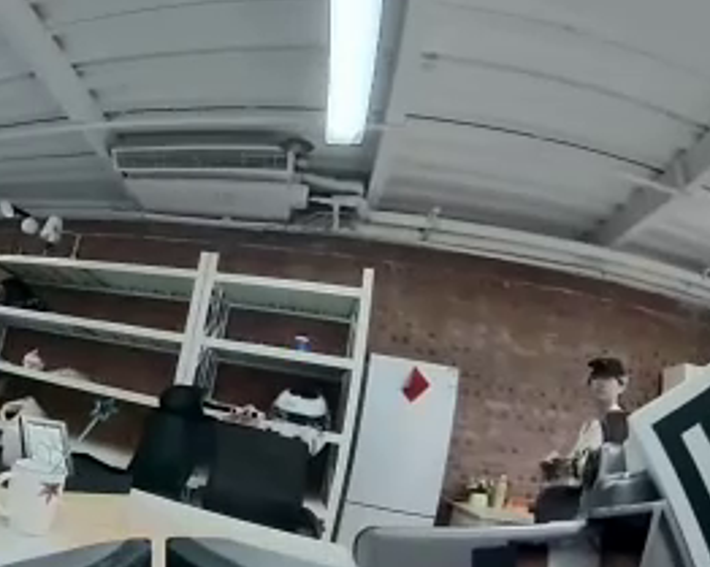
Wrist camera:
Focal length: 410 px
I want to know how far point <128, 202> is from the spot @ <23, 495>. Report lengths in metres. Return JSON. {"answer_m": 3.34}
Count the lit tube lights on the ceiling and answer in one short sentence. There is one lit tube light on the ceiling.
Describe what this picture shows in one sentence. A tilted view of a workspace with a brick wall, white metal shelving, a dark office chair, a tall white cabinet or fridge, a white mug on a desk, and a figure in a dark cap on the right.
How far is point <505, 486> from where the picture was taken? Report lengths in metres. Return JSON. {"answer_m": 2.78}
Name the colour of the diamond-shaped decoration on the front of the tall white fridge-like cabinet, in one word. Red
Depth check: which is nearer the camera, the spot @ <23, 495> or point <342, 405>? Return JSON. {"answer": "spot @ <23, 495>"}
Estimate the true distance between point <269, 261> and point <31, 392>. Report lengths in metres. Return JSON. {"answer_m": 2.22}
